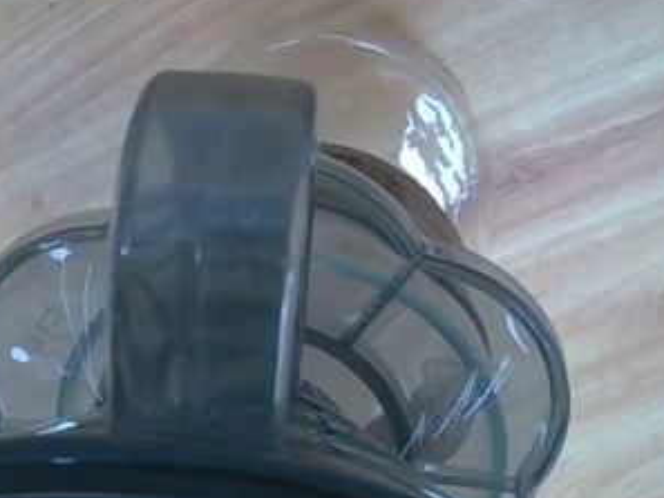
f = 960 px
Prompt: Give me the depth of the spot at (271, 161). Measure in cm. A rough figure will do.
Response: roughly 9 cm

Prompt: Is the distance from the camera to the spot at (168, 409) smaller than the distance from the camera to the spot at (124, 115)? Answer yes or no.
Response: yes

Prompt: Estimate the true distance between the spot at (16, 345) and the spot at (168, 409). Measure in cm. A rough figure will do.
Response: roughly 6 cm

